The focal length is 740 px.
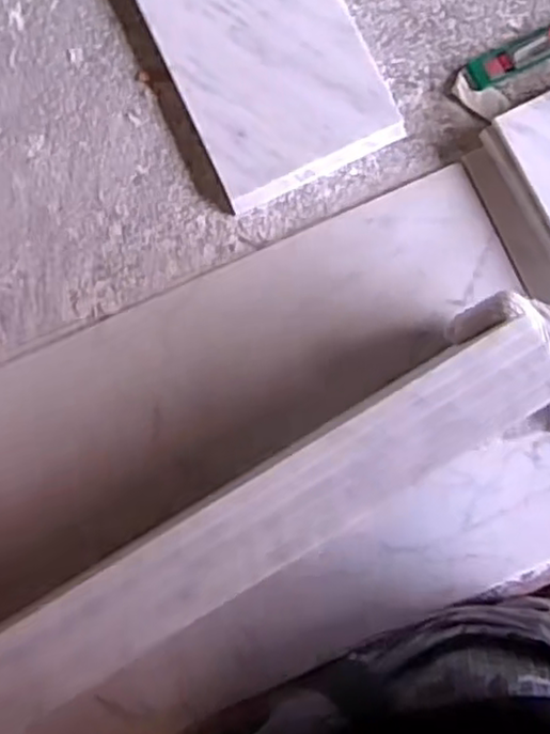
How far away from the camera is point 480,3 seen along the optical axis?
578 mm

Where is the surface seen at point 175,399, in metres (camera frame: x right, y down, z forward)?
(-0.078, 0.023, 0.586)

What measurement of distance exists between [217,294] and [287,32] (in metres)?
0.220

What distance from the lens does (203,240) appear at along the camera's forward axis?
592mm

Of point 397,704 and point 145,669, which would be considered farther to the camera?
point 145,669

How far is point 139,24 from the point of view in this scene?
0.580 meters

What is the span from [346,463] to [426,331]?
0.175 metres

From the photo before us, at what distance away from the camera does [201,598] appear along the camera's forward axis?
1.437 ft

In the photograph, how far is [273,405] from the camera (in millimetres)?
582

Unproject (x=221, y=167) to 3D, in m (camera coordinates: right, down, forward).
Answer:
(-0.043, -0.161, 0.575)

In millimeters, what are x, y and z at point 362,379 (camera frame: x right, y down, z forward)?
(67, 8, 576)

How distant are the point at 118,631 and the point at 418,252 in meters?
0.337

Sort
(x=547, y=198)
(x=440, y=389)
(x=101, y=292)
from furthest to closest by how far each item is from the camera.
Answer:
(x=101, y=292) → (x=547, y=198) → (x=440, y=389)

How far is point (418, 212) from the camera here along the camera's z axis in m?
0.570

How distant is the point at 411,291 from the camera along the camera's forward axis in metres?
0.571

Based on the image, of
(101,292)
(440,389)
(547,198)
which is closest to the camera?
(440,389)

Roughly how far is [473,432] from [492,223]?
216 mm

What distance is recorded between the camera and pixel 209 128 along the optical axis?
56.8cm

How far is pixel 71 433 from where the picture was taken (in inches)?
23.02

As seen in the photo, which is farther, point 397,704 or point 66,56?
point 66,56

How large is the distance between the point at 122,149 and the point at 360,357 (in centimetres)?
26.1

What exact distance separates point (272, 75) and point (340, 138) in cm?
7.6
